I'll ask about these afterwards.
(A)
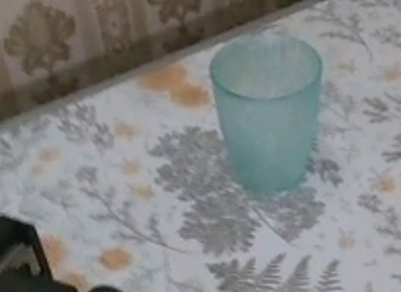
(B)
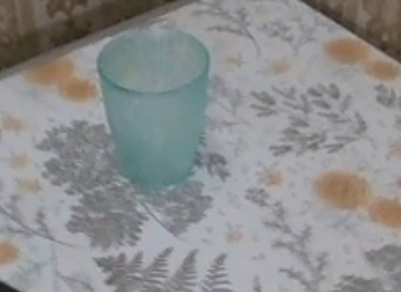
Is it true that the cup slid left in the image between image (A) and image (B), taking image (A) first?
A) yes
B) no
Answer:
A) yes
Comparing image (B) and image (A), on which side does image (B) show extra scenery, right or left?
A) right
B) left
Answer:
A) right
